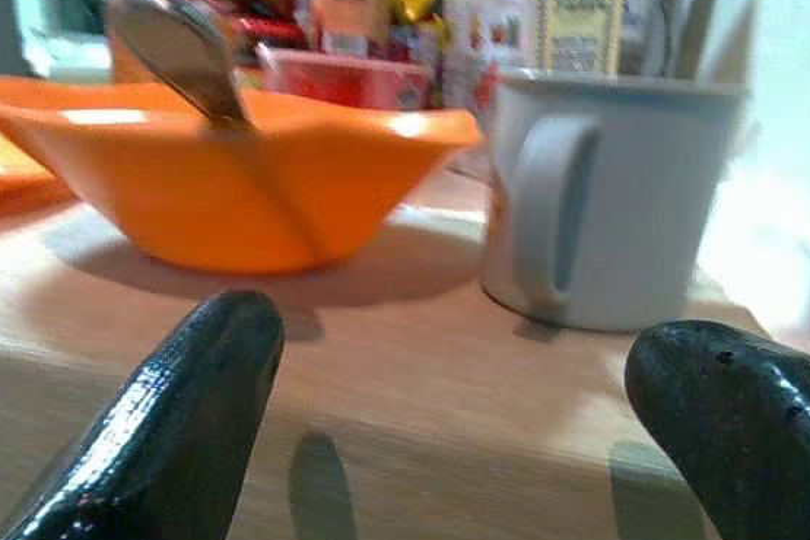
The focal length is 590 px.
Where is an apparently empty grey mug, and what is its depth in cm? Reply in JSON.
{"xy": [609, 190], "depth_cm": 17.3}
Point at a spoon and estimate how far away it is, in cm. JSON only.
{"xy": [171, 50], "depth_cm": 11.6}
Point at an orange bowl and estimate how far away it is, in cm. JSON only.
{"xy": [228, 159], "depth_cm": 15.4}
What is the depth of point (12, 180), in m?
0.252
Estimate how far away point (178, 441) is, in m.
0.064
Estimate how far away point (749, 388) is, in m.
0.075
